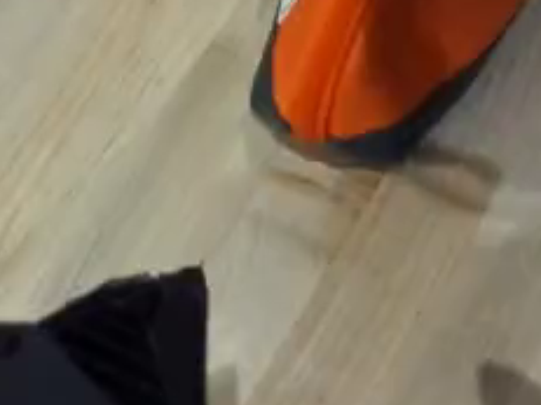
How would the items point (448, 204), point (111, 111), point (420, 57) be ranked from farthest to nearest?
point (111, 111), point (448, 204), point (420, 57)

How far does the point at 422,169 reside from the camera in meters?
0.387

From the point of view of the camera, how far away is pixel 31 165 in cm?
39.9

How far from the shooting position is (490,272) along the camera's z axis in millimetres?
369

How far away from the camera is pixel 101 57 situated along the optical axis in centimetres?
41.8

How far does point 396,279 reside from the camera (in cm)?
37.0

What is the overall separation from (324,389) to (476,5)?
16.7cm

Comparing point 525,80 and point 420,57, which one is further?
point 525,80

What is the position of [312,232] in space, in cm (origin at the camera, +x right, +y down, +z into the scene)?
(1.8, 1.4, 38.0)

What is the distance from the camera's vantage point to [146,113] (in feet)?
1.330

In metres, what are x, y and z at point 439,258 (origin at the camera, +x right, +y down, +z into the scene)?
(0.072, 0.024, 0.372)

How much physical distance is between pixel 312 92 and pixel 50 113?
0.459ft

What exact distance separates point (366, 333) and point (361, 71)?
0.360 ft

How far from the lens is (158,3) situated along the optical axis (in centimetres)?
42.7

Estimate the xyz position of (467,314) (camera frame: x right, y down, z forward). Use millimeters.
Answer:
(82, 47, 363)

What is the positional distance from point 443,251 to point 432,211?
0.74 inches

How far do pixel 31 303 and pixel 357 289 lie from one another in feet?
0.474

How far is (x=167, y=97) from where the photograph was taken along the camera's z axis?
0.408 metres

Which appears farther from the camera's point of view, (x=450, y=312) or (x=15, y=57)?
(x=15, y=57)

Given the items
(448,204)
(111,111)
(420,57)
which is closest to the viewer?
(420,57)

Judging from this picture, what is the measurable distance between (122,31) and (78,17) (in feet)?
0.083

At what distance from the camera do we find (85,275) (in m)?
0.378
